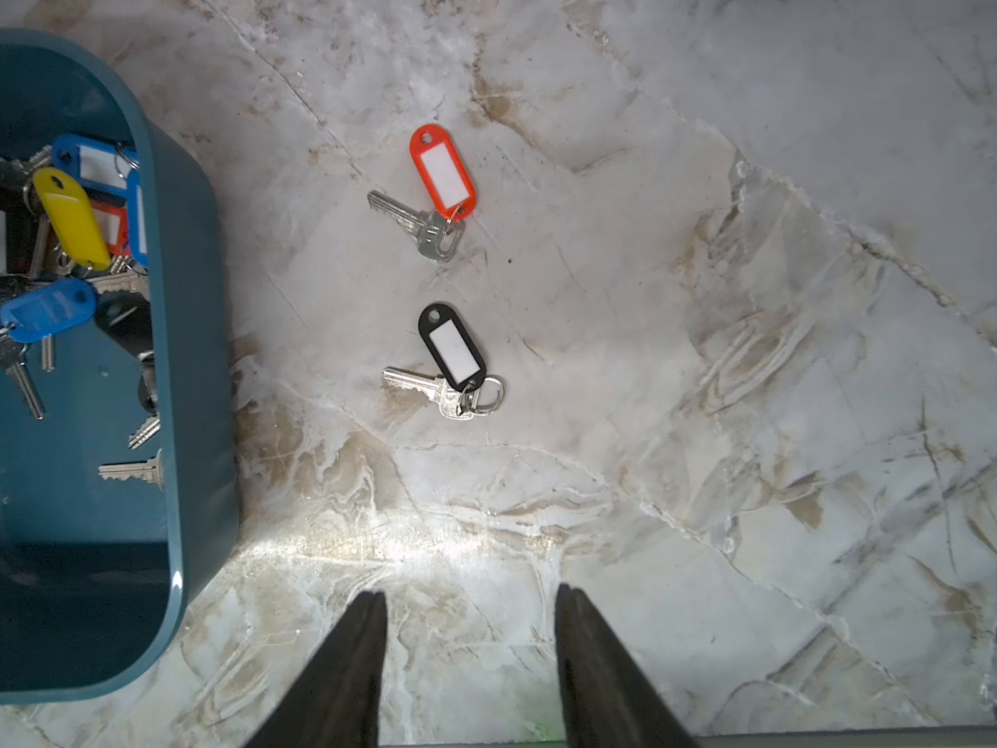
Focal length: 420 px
Operator: If a vertical line is drawn on the image halfway between the red-tagged key located at (442, 172) and the keys located at (70, 214), is the keys located at (70, 214) to its right or left?
Robot: left
Operator: Which side of the image centre is crowded by the keys located at (70, 214), right or left?
Robot: left
